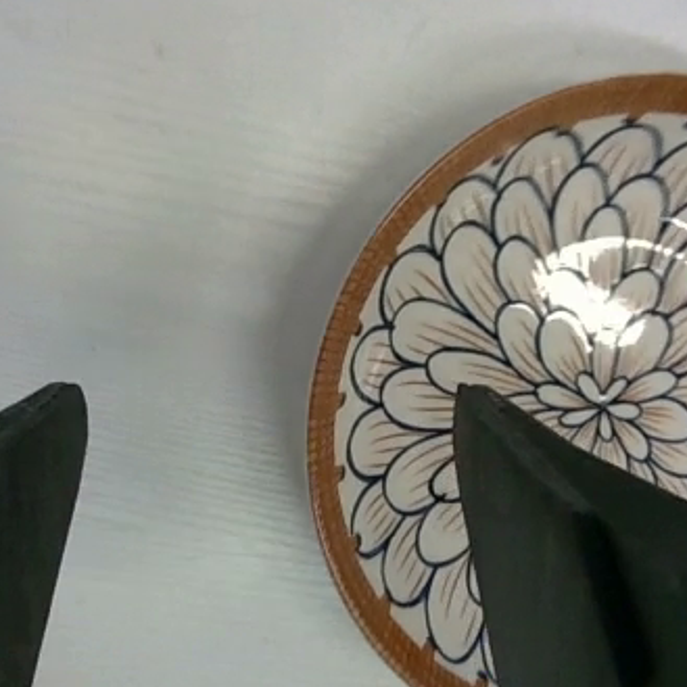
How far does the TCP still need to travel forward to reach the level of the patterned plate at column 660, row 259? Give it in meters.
0.090 m.
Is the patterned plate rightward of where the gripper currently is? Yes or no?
Yes.
